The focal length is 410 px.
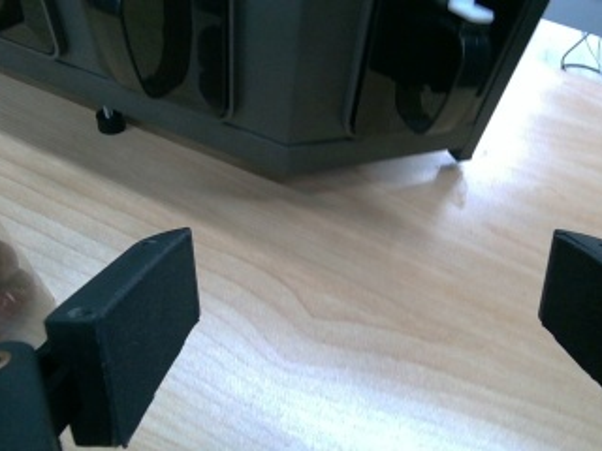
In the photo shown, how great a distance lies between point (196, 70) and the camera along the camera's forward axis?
7.84 inches

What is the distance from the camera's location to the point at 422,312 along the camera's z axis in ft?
0.67

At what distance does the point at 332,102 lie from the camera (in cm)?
20.2

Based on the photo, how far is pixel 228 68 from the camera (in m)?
0.19

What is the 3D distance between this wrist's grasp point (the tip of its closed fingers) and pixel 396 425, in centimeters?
10.0

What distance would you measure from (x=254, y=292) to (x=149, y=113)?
0.12 metres

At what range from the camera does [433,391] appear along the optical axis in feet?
0.59

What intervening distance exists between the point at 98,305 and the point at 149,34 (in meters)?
0.15

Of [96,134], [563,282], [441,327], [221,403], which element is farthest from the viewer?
[96,134]

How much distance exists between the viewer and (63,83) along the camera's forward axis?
0.849 feet

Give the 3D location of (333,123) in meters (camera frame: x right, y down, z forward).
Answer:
(0.018, -0.053, 0.212)

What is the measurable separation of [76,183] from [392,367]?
0.650ft

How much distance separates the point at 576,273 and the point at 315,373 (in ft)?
0.41

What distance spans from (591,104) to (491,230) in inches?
8.99

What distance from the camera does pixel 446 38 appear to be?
0.17 m

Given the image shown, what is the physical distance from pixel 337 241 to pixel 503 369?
0.10 metres

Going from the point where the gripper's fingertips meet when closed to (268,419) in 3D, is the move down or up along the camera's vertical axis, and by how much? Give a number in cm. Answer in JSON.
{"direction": "down", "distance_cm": 7.3}

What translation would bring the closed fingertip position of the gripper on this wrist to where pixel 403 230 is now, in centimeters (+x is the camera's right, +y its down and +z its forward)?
(4.4, -0.4, 12.8)

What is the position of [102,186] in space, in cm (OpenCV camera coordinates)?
(-11.1, -2.2, 23.9)

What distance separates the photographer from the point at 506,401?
0.18 m

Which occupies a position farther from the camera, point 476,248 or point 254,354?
point 476,248

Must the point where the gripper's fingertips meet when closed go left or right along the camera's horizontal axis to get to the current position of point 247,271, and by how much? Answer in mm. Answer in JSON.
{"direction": "left", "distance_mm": 44}

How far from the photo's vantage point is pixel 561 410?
0.18 m

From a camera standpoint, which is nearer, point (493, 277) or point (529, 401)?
point (529, 401)

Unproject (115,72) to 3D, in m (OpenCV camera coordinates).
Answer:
(-0.083, -0.069, 0.191)

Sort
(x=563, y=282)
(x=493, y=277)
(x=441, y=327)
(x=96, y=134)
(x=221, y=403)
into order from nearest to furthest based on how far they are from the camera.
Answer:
(x=563, y=282)
(x=221, y=403)
(x=441, y=327)
(x=493, y=277)
(x=96, y=134)

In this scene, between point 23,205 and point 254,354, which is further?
point 23,205
